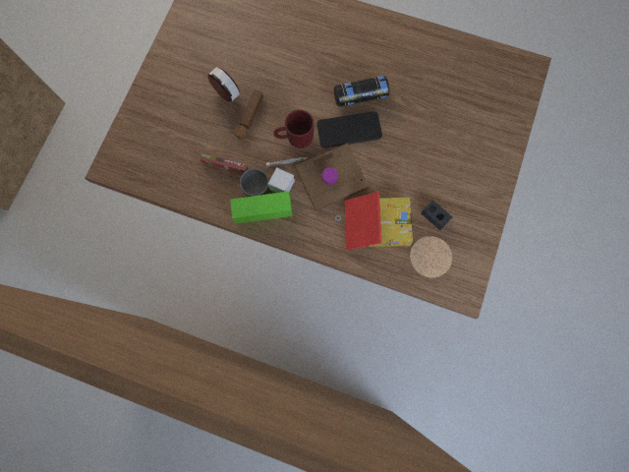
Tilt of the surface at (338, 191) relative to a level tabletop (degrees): 0
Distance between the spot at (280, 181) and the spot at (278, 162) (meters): 0.07
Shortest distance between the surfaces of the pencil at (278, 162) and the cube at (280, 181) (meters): 0.02
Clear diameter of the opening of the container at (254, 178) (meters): 0.06
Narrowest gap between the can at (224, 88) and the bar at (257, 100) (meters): 0.03
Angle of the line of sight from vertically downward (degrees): 14
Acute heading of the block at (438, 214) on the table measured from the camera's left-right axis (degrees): 44
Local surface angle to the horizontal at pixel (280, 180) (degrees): 0
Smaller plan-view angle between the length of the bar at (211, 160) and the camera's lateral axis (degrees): 15
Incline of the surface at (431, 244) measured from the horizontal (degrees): 0
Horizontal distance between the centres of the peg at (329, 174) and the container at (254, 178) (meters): 0.18
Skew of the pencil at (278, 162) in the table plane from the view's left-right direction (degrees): 10
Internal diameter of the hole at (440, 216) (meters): 0.02
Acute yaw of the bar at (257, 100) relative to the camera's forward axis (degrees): 24
